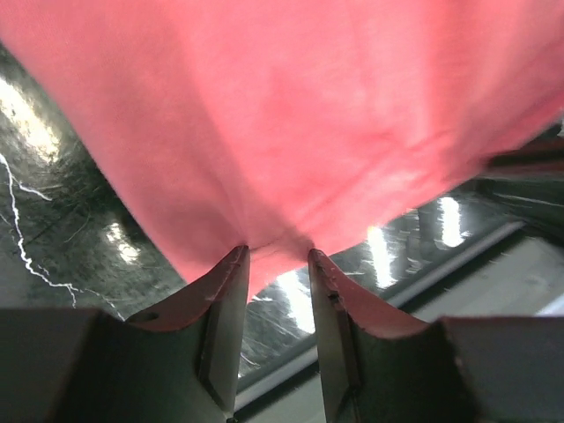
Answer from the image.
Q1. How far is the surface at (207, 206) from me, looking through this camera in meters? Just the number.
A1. 0.141

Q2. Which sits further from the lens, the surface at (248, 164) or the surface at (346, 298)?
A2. surface at (248, 164)

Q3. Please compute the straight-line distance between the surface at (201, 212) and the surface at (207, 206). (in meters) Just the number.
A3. 0.004

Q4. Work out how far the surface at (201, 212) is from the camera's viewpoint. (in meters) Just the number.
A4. 0.141

